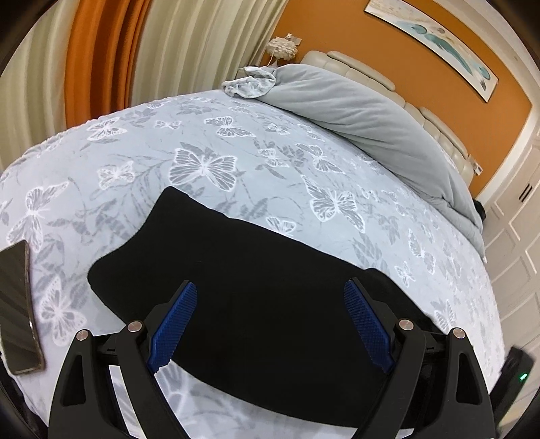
which is deeper the point at x=388, y=84 or the point at x=126, y=111
Format: JSON
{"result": "point at x=388, y=84"}

What's the camera depth reading for the point at x=229, y=356, in millimetres? Format: JSON
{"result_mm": 155}

The point at x=102, y=318 or the point at x=277, y=111, which one's closer? Format: JSON
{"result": "point at x=102, y=318"}

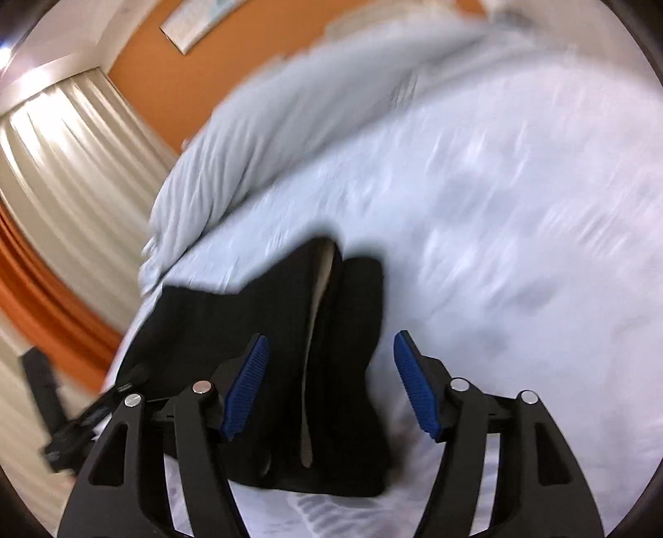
which is deeper the point at x=205, y=84 or the point at x=145, y=248
Format: JSON
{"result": "point at x=205, y=84"}

What's the camera depth reading for the point at x=378, y=311, in millimetres? Format: JSON
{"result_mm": 177}

The point at x=369, y=406 or the point at x=376, y=291, which one's closer? Format: JSON
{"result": "point at x=369, y=406"}

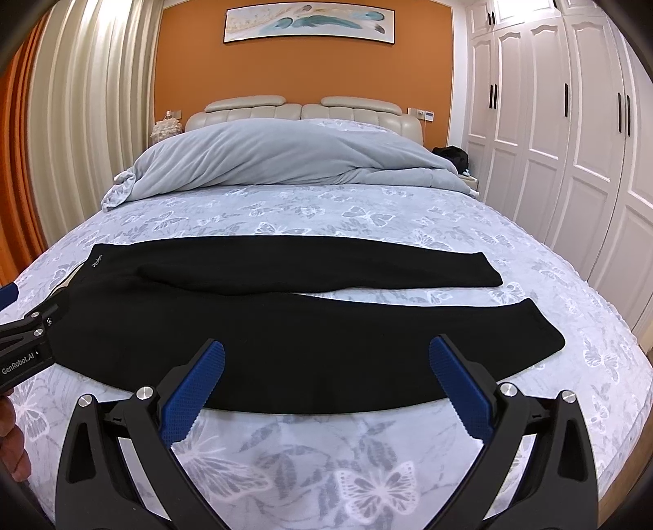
which is deeper the point at x=323, y=56 or the point at x=466, y=438
Format: JSON
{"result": "point at x=323, y=56"}

What's the camera depth reading for the point at x=513, y=316, in millimetres? Format: JSON
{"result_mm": 301}

The point at x=304, y=84 or the point at x=267, y=128, which one's closer? Format: JSON
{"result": "point at x=267, y=128"}

